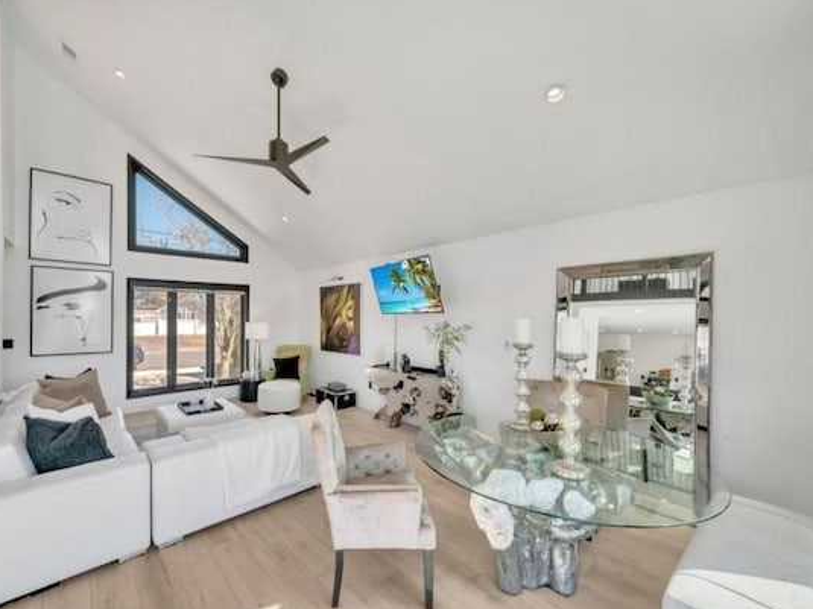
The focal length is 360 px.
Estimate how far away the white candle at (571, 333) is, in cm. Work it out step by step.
Edge pixels: (571, 316), (571, 355)
True size ≈ 20.8 cm
Apparent size = 355 - 316 = 39 px
Depth = focal length × true size / apparent size = 360 × 20.8 / 39 = 192.0 cm
